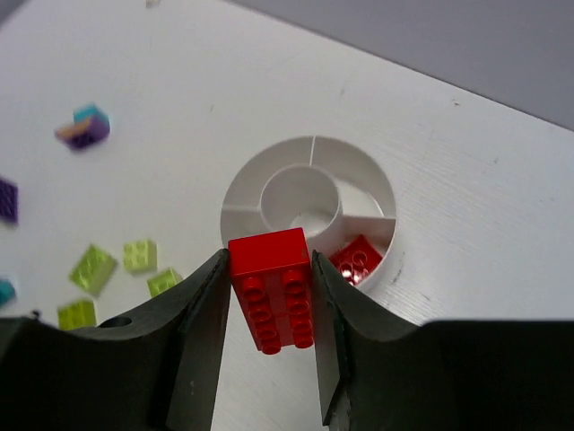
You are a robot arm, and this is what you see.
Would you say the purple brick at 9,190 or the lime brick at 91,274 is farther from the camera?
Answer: the purple brick
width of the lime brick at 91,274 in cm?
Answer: roughly 4.0 cm
